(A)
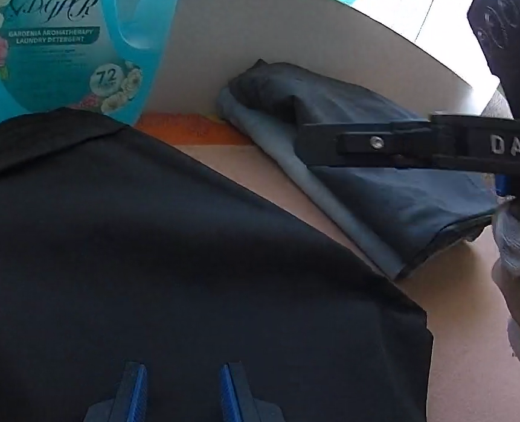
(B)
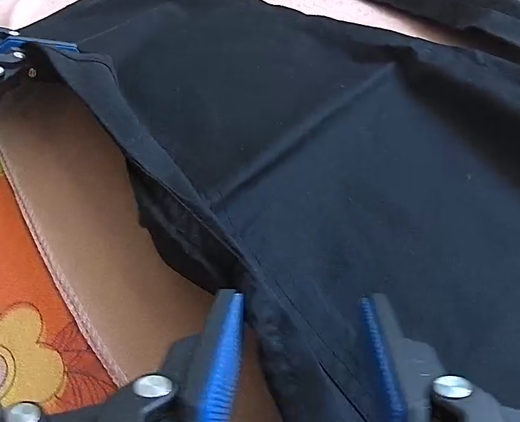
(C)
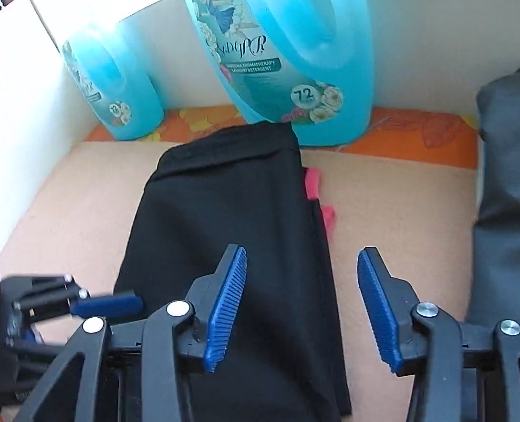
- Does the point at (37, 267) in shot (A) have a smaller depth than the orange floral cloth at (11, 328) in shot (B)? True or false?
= true
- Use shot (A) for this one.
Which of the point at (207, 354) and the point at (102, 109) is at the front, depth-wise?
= point at (207, 354)
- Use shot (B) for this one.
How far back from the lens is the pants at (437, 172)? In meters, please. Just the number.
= 0.20
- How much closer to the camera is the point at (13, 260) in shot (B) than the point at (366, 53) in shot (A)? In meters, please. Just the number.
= 0.31
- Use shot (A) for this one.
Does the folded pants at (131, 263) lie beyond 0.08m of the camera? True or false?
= true
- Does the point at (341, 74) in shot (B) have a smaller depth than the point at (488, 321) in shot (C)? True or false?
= false
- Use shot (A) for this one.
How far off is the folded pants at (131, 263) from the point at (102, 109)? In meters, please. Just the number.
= 0.15
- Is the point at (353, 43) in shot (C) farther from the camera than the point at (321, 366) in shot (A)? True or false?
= true
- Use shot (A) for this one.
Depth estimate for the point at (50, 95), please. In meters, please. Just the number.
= 0.22
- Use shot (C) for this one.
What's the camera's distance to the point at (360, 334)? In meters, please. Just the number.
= 0.18
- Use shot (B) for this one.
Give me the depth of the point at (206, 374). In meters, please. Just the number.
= 0.08
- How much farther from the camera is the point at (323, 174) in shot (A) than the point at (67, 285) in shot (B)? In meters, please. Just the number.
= 0.13
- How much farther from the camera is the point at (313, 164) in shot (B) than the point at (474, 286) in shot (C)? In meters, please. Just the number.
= 0.07
